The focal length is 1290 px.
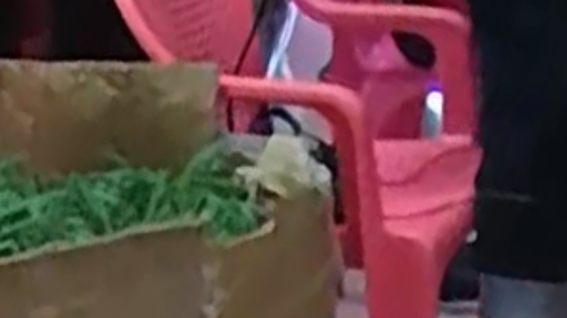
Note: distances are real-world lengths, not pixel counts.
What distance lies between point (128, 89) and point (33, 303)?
534 mm

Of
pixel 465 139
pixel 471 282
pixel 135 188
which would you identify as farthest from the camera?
pixel 471 282

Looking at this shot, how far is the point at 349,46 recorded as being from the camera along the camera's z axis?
7.435ft

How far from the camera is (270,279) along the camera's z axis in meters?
1.011

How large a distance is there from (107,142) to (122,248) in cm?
49.5

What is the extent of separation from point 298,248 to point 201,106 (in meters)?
0.309

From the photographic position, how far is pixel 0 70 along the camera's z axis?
1.493 metres

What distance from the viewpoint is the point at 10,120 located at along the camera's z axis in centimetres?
150.6

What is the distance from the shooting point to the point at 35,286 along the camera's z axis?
33.92 inches

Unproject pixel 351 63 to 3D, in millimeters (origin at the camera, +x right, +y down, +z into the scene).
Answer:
(119, -168, 2268)

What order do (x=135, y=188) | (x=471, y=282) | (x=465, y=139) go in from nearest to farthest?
(x=135, y=188)
(x=465, y=139)
(x=471, y=282)

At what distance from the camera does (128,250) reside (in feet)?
2.880

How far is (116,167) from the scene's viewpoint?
1289 mm

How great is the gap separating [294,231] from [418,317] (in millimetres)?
454

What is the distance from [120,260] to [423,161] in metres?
0.779

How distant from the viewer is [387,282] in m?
1.441

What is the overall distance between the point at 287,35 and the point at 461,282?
802 mm

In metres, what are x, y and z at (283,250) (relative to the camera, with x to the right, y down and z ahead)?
(0.000, 0.073, 1.024)

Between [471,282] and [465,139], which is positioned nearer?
[465,139]

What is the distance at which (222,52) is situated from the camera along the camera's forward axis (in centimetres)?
159.1

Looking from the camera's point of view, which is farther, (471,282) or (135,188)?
(471,282)

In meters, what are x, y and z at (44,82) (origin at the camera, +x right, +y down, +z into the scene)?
(-0.267, -0.086, 1.436)
